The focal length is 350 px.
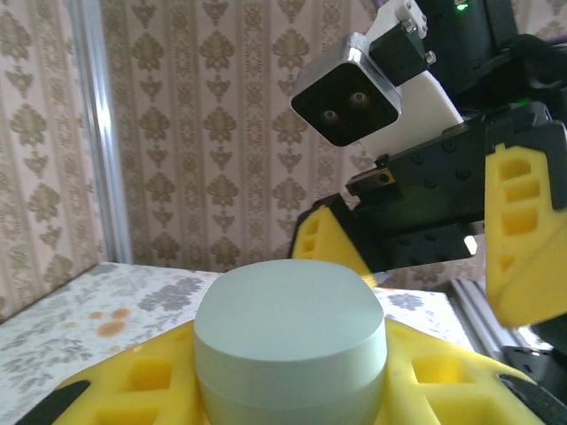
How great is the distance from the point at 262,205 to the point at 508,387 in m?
0.662

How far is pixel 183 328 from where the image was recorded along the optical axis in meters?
0.081

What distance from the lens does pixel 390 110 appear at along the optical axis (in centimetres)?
15.9

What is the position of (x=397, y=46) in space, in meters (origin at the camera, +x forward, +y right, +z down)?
(0.146, 0.047, -0.071)

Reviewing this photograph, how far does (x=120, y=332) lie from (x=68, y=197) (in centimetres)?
31.4

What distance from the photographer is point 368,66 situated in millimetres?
148

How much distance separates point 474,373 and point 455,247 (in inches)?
5.37

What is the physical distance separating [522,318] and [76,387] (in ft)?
0.378

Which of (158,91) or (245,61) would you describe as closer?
(245,61)

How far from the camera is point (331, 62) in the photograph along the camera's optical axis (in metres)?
0.152

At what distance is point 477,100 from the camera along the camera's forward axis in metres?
0.228

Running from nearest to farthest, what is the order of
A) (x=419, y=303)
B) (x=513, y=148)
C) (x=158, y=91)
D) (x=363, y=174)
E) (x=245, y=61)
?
(x=513, y=148)
(x=363, y=174)
(x=419, y=303)
(x=245, y=61)
(x=158, y=91)

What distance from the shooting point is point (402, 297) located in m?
0.618

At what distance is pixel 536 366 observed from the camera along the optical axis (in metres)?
0.435

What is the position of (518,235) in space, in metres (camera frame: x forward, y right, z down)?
(0.107, 0.073, 0.007)

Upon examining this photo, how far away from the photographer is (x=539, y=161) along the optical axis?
11.6 centimetres

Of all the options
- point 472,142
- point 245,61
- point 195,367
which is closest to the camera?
point 195,367

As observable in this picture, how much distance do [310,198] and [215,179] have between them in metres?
0.201

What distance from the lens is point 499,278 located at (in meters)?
0.104

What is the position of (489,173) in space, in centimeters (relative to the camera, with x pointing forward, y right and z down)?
(12.8, 7.6, -1.5)

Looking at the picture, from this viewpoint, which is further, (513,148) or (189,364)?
(513,148)

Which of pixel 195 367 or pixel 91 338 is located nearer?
pixel 195 367

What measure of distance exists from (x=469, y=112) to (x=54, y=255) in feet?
2.335
